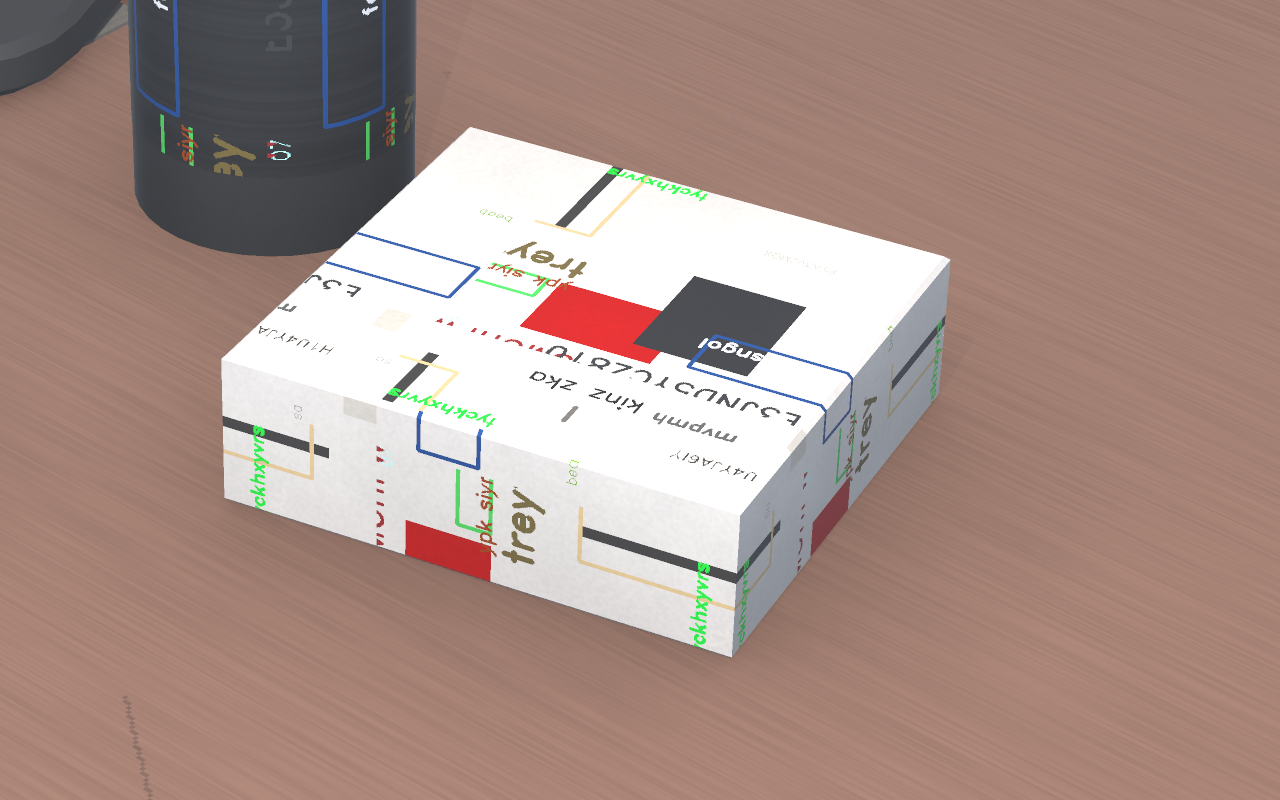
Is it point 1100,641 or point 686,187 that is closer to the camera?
point 1100,641

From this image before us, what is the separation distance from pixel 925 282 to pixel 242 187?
0.385ft

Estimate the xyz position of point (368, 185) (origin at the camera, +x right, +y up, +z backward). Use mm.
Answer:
(-45, 35, -690)

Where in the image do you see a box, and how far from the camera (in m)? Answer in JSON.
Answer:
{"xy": [588, 386], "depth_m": 0.612}

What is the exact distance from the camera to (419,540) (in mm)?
617

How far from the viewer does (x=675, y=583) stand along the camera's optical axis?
0.60 meters

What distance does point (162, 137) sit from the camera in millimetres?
685

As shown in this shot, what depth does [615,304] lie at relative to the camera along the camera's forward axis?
2.071 ft

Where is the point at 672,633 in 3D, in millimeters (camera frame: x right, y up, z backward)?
(5, -34, -604)

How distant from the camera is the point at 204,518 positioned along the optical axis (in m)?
0.63

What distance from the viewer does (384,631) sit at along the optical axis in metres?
0.60

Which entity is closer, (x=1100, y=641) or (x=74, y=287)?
(x=1100, y=641)

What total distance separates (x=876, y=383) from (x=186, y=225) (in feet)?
0.42

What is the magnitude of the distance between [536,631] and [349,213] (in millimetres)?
111

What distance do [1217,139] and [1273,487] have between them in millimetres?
108

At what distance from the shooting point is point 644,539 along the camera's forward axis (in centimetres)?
59.7

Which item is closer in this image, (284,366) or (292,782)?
(292,782)

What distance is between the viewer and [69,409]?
65.0 cm
